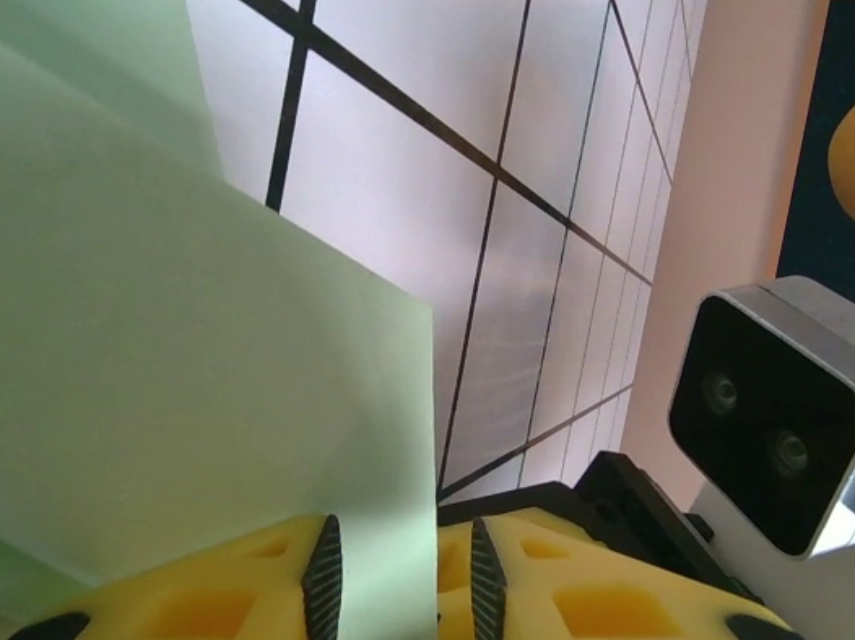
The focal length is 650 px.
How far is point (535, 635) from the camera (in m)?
0.06
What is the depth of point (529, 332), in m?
0.26
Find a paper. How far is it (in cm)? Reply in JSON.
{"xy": [137, 372], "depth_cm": 7.2}
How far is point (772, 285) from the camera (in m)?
0.13
